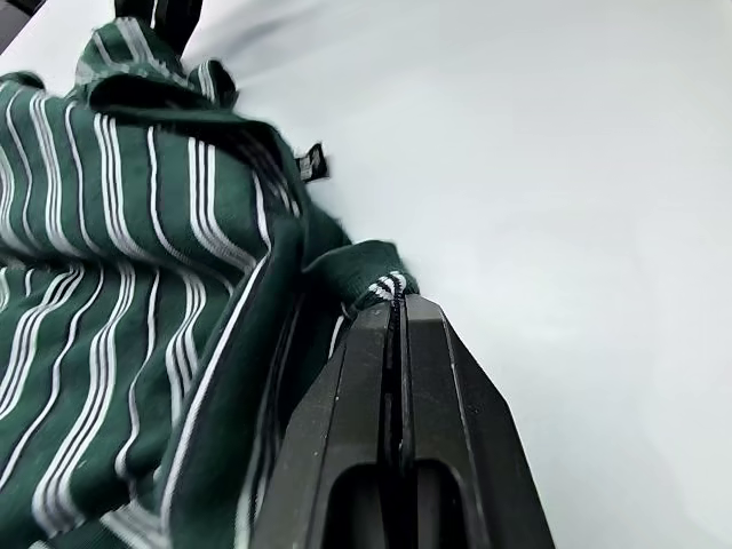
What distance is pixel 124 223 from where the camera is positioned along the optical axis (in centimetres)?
14.1

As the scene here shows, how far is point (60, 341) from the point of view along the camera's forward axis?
15.1 cm

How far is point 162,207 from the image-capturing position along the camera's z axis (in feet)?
0.44

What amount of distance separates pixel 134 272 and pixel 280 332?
0.10m

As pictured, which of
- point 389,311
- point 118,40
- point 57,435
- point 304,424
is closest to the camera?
point 304,424

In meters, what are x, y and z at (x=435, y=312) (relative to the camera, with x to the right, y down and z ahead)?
(0.013, 0.004, 0.078)

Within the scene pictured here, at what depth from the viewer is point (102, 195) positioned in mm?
147

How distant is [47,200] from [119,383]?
101mm

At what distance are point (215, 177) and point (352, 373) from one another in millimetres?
106

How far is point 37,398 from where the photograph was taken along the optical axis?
0.14 metres

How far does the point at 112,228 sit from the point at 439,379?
153 mm

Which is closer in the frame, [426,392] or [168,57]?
[426,392]

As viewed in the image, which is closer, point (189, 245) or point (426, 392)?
point (426, 392)

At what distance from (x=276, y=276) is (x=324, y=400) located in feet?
0.17

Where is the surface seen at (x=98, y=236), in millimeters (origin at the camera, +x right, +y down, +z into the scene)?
(-120, -25, 149)

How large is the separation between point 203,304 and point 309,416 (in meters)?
0.10

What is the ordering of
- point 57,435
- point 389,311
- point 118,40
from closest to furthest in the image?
1. point 389,311
2. point 57,435
3. point 118,40

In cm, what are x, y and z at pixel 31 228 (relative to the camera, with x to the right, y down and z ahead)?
(-16.7, -3.2, 16.5)

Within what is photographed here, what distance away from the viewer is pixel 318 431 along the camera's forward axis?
57 mm

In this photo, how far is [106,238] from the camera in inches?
5.77

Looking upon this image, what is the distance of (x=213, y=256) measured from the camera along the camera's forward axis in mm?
130

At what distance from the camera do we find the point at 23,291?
173 mm

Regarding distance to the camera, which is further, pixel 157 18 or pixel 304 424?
pixel 157 18
